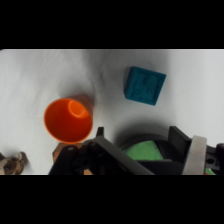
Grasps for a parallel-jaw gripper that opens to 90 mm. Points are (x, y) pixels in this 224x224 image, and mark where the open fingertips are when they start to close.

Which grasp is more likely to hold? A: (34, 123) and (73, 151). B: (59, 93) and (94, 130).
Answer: B

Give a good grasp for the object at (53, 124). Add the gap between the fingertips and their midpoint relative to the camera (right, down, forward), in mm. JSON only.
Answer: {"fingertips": [[52, 99], [92, 131]], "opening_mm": 90, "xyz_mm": [-70, 6, 220]}

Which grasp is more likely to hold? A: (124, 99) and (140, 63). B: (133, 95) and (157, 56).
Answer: A

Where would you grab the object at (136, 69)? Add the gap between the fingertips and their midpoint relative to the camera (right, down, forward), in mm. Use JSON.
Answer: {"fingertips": [[136, 105], [148, 62]], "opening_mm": 82, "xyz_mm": [56, -53, 229]}

